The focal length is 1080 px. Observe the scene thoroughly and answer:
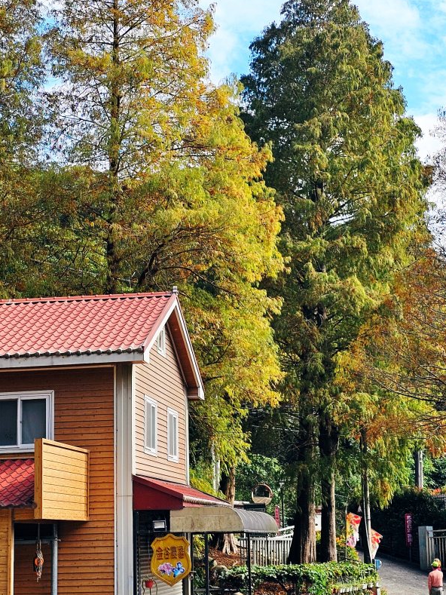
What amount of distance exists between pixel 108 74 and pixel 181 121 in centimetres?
233

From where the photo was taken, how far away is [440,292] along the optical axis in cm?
2259

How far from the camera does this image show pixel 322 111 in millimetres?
34608

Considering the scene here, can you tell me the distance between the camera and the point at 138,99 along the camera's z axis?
2872cm

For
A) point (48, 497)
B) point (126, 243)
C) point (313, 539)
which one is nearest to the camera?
point (48, 497)

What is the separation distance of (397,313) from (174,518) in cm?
1211

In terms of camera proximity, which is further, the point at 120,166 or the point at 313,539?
the point at 313,539

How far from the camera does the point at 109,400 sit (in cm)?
2094

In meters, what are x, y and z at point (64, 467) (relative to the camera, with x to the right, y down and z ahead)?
(-2.83, 3.03, 19.37)

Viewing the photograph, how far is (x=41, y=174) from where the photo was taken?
2919cm

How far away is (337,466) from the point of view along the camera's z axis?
33.0 metres

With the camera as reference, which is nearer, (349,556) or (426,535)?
(349,556)

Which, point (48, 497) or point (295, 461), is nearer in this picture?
point (48, 497)

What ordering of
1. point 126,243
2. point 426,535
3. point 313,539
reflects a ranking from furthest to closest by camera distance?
point 426,535, point 313,539, point 126,243

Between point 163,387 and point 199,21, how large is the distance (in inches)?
445

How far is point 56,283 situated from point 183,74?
6.78m

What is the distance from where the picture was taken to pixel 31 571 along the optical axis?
808 inches

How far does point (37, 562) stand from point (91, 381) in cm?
349

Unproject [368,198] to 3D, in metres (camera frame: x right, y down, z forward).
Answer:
(4.56, -3.10, 33.94)

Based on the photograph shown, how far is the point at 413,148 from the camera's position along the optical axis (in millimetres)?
35863

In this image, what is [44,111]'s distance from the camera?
3116cm

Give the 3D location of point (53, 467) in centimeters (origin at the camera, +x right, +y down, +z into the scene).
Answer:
(-293, 292, 1873)

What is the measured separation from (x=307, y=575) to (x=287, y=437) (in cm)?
1099
